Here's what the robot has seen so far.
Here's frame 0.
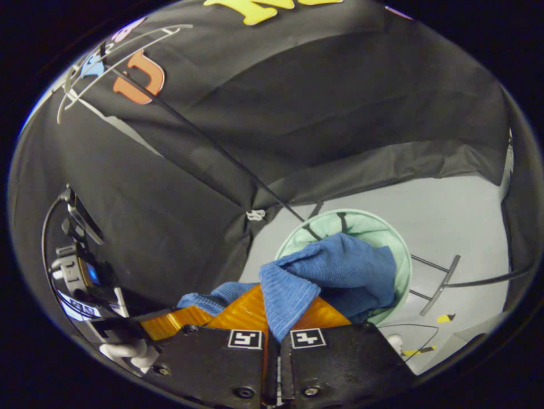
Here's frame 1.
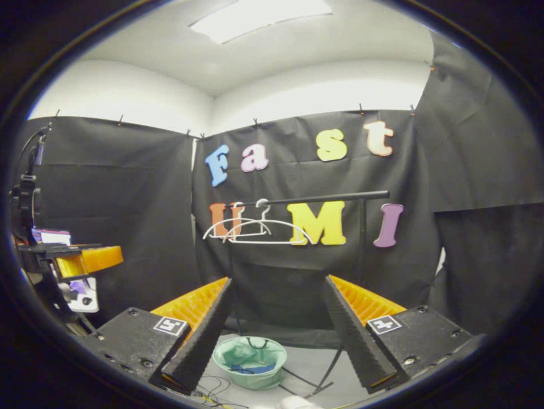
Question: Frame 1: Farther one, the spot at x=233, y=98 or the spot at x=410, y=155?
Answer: spot at x=233, y=98

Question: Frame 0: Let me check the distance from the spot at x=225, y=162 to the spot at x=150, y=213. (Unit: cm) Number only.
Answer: 58.9

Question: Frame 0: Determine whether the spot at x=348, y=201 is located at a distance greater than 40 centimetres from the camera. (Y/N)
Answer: Y

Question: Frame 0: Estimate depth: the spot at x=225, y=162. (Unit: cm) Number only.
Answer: 74.0

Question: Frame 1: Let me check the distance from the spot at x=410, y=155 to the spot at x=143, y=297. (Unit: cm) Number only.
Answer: 228.7

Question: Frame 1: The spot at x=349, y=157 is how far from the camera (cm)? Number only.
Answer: 105.0

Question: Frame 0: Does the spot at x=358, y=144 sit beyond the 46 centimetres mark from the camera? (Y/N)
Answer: Y

